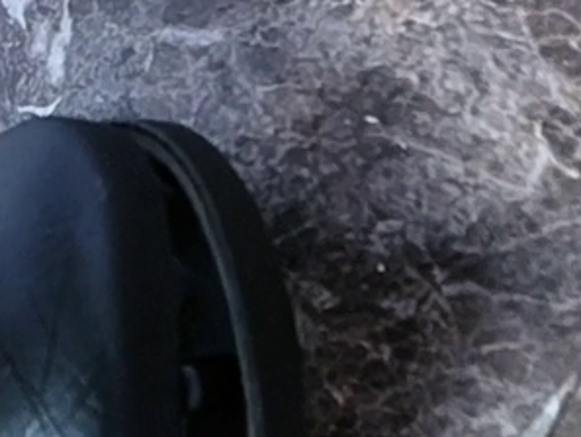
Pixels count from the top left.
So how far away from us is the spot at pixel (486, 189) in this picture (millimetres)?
88 mm.
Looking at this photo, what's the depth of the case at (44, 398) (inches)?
2.3 in.
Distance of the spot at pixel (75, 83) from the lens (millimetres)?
140 mm.
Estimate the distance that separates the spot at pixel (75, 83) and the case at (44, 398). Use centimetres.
9.8 cm.
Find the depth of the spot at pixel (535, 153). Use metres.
0.085 m.
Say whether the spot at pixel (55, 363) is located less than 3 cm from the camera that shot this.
No.
